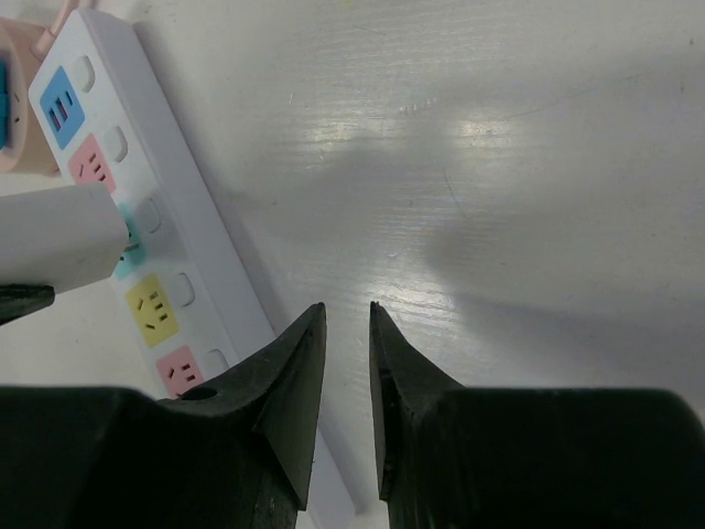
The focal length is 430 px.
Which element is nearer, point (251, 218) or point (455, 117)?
point (455, 117)

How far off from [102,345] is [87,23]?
21.4 cm

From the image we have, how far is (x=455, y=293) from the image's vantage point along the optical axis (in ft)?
0.581

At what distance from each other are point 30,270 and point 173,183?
2.88 inches

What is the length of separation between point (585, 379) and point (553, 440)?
14.6 centimetres

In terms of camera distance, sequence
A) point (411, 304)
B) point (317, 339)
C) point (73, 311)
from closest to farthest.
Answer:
point (317, 339)
point (411, 304)
point (73, 311)

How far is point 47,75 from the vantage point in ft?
0.782

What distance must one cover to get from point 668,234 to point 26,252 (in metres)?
0.228

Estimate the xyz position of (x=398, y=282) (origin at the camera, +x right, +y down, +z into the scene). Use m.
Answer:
(0.016, 0.009, 0.189)

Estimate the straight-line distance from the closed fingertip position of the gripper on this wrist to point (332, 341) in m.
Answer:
0.066

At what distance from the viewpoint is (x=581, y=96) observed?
0.143m

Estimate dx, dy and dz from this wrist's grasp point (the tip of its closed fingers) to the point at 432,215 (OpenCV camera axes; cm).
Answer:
(3.4, -3.7, 2.7)

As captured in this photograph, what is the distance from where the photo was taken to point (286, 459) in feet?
0.306

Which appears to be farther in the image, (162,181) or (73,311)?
(73,311)

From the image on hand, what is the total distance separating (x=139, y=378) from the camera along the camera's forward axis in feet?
0.985

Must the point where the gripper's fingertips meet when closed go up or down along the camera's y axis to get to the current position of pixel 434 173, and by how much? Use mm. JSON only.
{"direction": "up", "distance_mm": 54}

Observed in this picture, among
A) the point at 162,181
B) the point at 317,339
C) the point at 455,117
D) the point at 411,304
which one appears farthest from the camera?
the point at 162,181

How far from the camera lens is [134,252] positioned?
22.9 cm

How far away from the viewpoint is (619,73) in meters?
0.137

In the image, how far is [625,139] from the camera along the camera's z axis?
13.9cm

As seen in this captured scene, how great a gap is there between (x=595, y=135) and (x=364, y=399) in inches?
5.83

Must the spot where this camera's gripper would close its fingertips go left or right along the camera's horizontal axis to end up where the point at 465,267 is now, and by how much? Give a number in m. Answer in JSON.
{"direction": "right", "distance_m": 0.047}

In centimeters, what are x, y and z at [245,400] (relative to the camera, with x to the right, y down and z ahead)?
(-1.9, 2.2, 7.0)

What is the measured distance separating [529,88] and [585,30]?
2.3 centimetres

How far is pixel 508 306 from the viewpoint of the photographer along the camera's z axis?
16.7cm

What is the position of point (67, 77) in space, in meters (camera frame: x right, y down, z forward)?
(-0.158, -0.099, 0.230)

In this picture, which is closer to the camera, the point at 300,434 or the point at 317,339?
the point at 300,434
